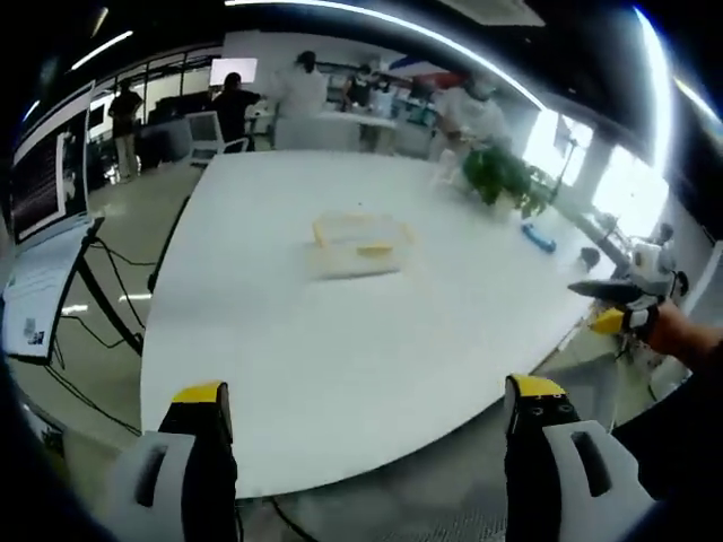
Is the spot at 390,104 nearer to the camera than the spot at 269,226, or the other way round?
the spot at 269,226

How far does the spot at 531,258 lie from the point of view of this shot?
26.6 in

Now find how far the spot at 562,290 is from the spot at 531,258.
6.3 in

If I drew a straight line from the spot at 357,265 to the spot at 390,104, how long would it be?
177.7 in

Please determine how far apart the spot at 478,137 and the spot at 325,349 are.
65.1 in

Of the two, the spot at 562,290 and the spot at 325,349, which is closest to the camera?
the spot at 325,349

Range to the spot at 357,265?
18.3 in

